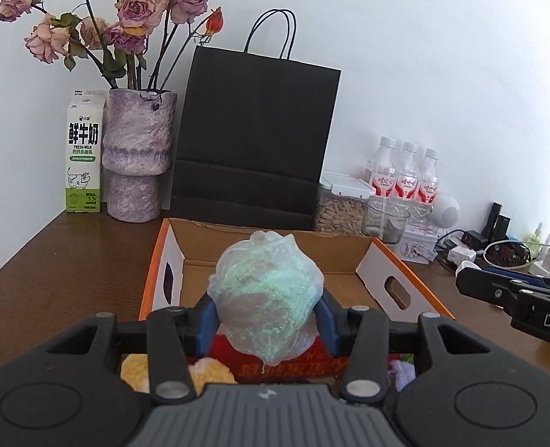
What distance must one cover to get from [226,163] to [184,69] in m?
0.216

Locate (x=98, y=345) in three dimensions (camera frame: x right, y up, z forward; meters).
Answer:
(-0.047, -0.033, 0.074)

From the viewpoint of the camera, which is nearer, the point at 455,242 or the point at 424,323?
the point at 424,323

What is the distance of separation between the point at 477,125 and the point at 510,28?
1.049ft

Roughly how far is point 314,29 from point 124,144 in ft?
1.407

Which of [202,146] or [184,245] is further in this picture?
[202,146]

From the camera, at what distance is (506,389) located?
0.165 ft

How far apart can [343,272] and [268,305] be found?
1.411 feet

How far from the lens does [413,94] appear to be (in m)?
0.640

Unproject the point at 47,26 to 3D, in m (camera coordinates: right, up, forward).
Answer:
(-0.326, 0.281, 0.316)

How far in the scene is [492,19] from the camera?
578 millimetres

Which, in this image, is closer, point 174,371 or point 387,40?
point 174,371

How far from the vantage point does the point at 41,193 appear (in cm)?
62.1

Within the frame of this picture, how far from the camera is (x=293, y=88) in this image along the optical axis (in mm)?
511

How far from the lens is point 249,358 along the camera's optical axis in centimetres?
27.2

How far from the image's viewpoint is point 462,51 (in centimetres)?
60.8

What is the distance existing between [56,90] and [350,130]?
64.7 centimetres

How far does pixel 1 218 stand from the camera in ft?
2.054

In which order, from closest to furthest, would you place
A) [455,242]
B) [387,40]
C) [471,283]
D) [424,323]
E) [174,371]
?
[174,371] → [424,323] → [471,283] → [387,40] → [455,242]

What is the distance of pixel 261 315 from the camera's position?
0.121 metres

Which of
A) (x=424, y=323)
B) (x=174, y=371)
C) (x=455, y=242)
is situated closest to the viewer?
(x=174, y=371)

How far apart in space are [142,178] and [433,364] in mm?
560

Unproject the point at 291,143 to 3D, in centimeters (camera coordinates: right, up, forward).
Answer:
(2.8, 13.5, 54.3)
